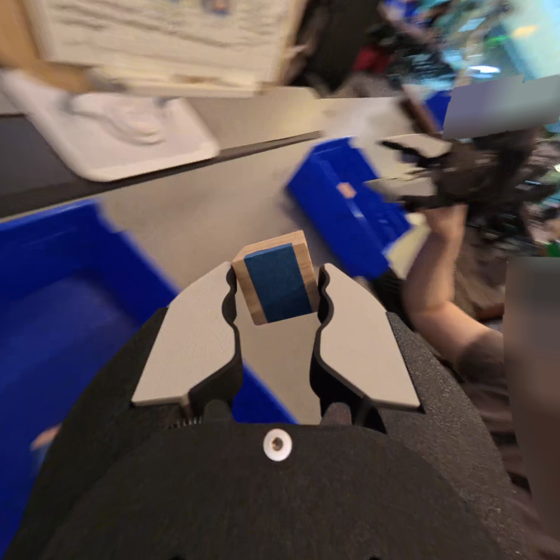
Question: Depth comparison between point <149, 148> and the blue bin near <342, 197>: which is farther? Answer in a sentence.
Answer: Between point <149, 148> and the blue bin near <342, 197>, the greater distance from the camera belongs to the blue bin near <342, 197>.

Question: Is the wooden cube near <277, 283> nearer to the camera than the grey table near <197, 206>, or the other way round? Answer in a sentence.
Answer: Between the grey table near <197, 206> and the wooden cube near <277, 283>, the one closer to the camera is the wooden cube.

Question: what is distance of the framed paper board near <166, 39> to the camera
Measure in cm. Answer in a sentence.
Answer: The framed paper board near <166, 39> sits 21.8 centimetres from the camera.

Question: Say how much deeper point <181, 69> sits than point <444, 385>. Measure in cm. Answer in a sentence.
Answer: Point <181, 69> is more remote from the camera than point <444, 385> by 17.7 centimetres.

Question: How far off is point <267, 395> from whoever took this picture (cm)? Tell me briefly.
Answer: The camera is separated from point <267, 395> by 22.3 centimetres.

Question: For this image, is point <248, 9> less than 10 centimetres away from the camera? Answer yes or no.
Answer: No

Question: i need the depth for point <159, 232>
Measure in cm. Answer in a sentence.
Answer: In this image, the depth of point <159, 232> is roughly 32.3 centimetres.

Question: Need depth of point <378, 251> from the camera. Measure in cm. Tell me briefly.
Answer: The picture puts point <378, 251> at a depth of 46.5 centimetres.

